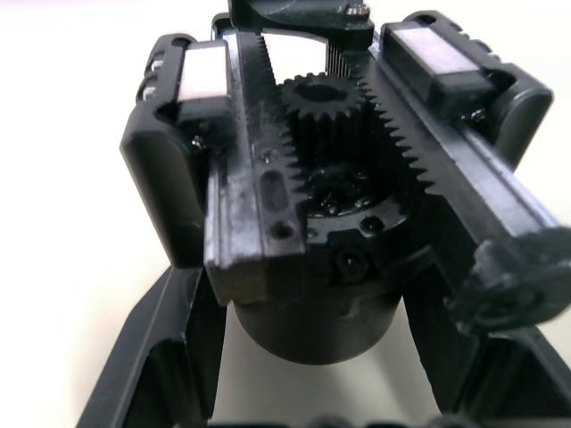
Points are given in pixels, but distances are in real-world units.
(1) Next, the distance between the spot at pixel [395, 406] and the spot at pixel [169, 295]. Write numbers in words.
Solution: fifty-eight millimetres
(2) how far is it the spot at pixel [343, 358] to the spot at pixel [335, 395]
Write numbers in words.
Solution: ten millimetres
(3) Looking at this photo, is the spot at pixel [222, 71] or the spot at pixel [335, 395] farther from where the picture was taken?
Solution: the spot at pixel [335, 395]
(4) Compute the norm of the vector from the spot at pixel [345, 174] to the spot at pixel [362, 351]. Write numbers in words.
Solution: forty-two millimetres
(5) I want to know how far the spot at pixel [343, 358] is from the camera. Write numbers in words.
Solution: eighty millimetres
